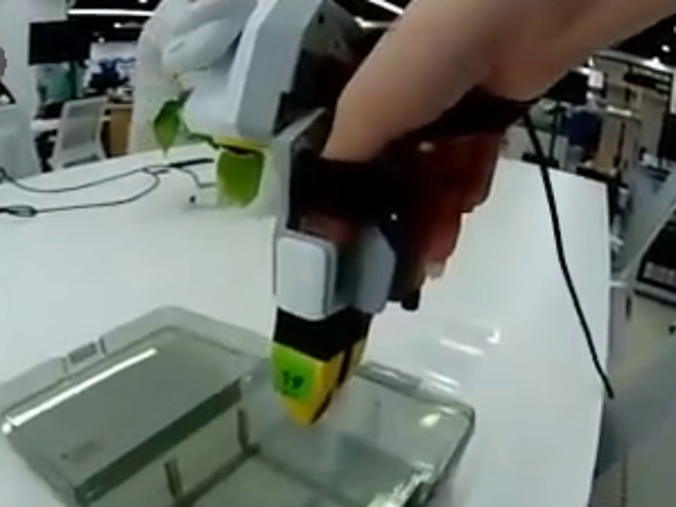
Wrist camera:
> Along the viewing direction, how far away is the surface at column 650, row 499? Give it in millimeters. Answer in a sentence.
The camera depth at the surface at column 650, row 499 is 214mm.
> Along the viewing direction, how far away is the surface at column 299, row 123? Give it in millimeters. Answer in a sentence.
The camera depth at the surface at column 299, row 123 is 169mm.
> Along the viewing direction, how far away is the surface at column 191, row 252? Give it in millimeters. Answer in a sentence.
The camera depth at the surface at column 191, row 252 is 529mm.
> Along the viewing direction, how far away is the surface at column 317, row 270? Give it in millimeters. Answer in a sentence.
The camera depth at the surface at column 317, row 270 is 166mm.
> Along the viewing direction, how far away is the surface at column 37, row 440? Give it in millimeters. Answer in a sentence.
The camera depth at the surface at column 37, row 440 is 195mm.
> Along the viewing direction, how far away is the surface at column 78, row 331? Give it in millimeters. Answer in a sentence.
The camera depth at the surface at column 78, row 331 is 347mm.
> Compute the depth of the surface at column 670, row 82 in camera coordinates. Give it in millimeters. Answer in a sentence.
Along the camera's viewing axis, the surface at column 670, row 82 is 4540mm out.
